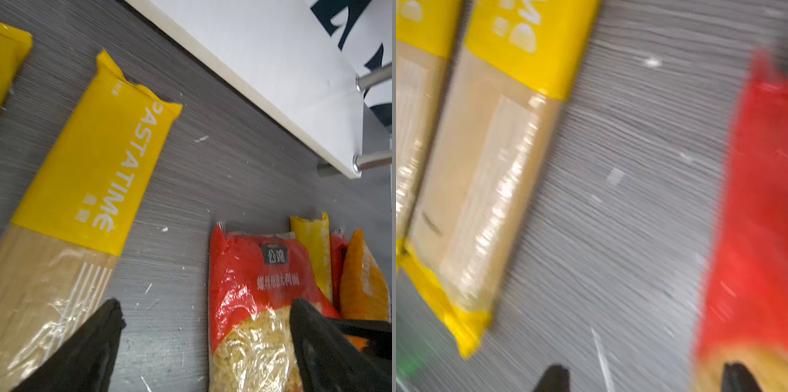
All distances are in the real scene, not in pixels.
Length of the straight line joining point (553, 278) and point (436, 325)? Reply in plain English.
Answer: Close to 0.124 meters.
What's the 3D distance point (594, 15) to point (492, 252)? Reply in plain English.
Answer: Estimated: 0.135 meters.
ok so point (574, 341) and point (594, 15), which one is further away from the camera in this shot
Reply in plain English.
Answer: Point (574, 341), by depth.
